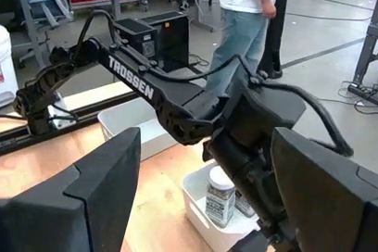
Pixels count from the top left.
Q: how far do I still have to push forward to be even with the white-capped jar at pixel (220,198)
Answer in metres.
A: 0.314 metres.
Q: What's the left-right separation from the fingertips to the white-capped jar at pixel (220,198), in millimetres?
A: Right: 60 millimetres.
